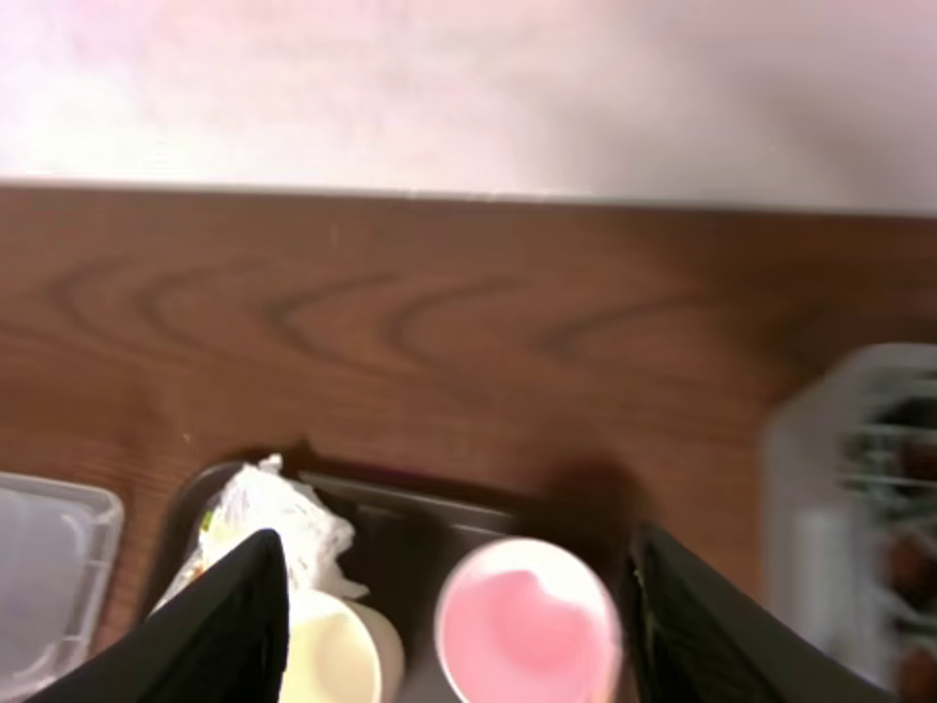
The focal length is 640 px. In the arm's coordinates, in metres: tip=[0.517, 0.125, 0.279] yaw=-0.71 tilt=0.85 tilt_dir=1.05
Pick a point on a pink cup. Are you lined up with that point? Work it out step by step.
Pink cup: at (529, 641)
Spot straight below the gripper: (543, 606)
Offset right in the picture ≈ -0.006 m
Offset up in the picture ≈ -0.014 m
Picture right, in the arm's axes = (cos(yaw), sin(yaw)) = (cos(-0.71), sin(-0.71)) = (0.758, -0.652)
Picture up, in the arm's axes = (-sin(yaw), cos(yaw)) = (0.652, 0.758)
Move = offset right × picture right + offset up × picture up = -0.006 × (0.758, -0.652) + (-0.014) × (0.652, 0.758) = (-0.014, -0.007) m
Target = tip + move = (0.517, 0.125) + (-0.014, -0.007) = (0.503, 0.118) m
Distance to move = √((-0.014)² + (-0.007)²) = 0.016 m
Lined up (within 0.02 m)? 0.016 < 0.02, so yes
